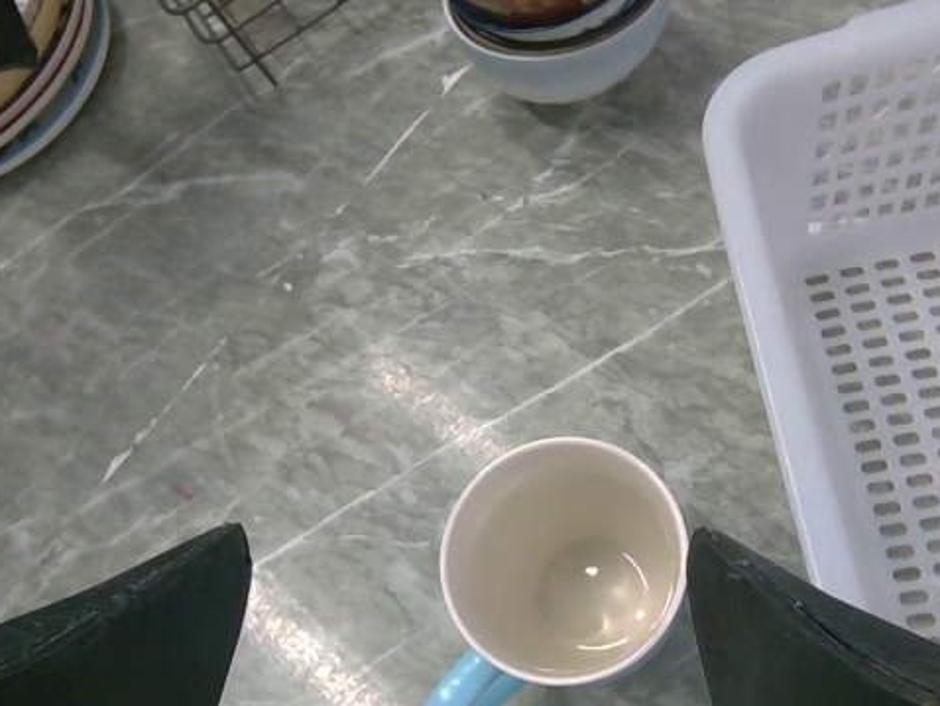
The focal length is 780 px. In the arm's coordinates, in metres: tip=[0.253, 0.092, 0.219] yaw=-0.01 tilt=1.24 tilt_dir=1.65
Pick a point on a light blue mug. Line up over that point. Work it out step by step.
Light blue mug: pixel (565, 543)
Where the gripper would land: (590, 650)
Offset right in the image ≈ -0.008 m
Offset up in the image ≈ 0.045 m
Image right, in the arm's axes = (cos(yaw), sin(yaw)) = (cos(-0.01), sin(-0.01)) = (1.000, -0.010)
Image up, in the arm's axes = (-sin(yaw), cos(yaw)) = (0.010, 1.000)
Move = offset right × image right + offset up × image up = -0.008 × (1.000, -0.010) + 0.045 × (0.010, 1.000) = (-0.008, 0.045) m
New position = tip + move = (0.253, 0.092) + (-0.008, 0.045) = (0.245, 0.137) m
Distance to move = √((-0.008)² + 0.045²) = 0.046 m
Already lined up (within 0.02 m)? 0.046 ≥ 0.02, so no
